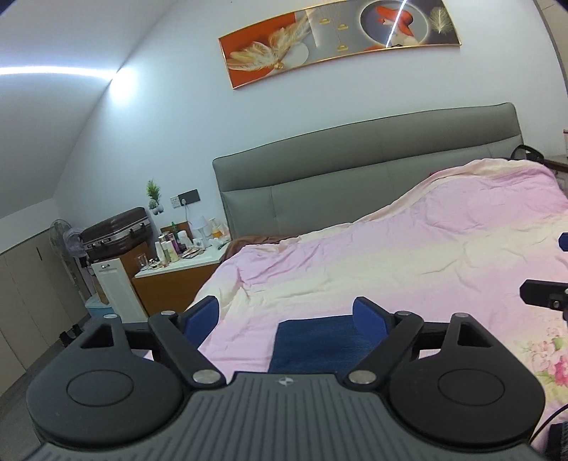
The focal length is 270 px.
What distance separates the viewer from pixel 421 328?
0.086 meters

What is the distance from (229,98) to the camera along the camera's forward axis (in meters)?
1.498

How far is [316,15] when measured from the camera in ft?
3.864

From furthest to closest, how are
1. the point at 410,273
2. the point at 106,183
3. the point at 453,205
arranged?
the point at 106,183 > the point at 453,205 > the point at 410,273

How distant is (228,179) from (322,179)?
577 mm

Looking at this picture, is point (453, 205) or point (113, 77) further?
point (113, 77)

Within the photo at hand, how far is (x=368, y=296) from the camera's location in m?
0.716

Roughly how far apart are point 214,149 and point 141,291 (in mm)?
1093

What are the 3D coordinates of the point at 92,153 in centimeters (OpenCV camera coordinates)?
(-174.6, -76.7, 183.0)

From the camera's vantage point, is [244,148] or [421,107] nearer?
[421,107]

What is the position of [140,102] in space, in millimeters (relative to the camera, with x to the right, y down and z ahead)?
(-1110, -1034, 1606)

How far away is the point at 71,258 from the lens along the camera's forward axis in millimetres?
2061

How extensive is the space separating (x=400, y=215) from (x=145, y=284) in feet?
5.202

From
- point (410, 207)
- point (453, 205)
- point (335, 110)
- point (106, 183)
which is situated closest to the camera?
point (453, 205)

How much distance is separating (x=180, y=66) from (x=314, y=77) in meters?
0.945

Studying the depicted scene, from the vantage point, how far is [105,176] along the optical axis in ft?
6.174

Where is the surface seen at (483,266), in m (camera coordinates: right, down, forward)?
(0.604, 0.089, 0.634)

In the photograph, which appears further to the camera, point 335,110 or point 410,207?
point 335,110

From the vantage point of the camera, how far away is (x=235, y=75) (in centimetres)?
142.5

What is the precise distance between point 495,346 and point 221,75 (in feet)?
6.002

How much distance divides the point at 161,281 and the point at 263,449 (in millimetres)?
1710

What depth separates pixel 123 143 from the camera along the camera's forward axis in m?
1.747

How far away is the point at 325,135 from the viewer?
1.387 metres
